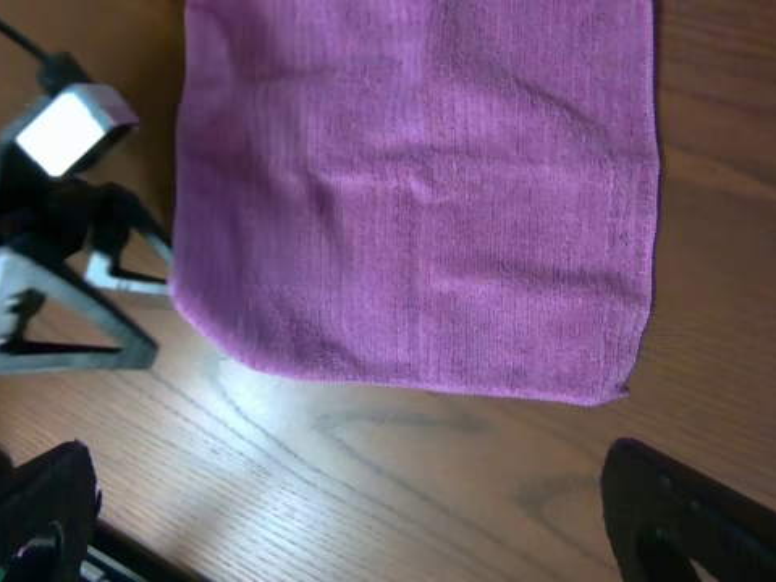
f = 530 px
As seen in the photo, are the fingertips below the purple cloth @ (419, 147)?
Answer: yes
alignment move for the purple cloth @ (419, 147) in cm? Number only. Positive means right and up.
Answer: [4.9, 1.3]
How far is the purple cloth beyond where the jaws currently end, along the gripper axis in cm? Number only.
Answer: 27.5
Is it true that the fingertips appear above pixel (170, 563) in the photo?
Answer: yes
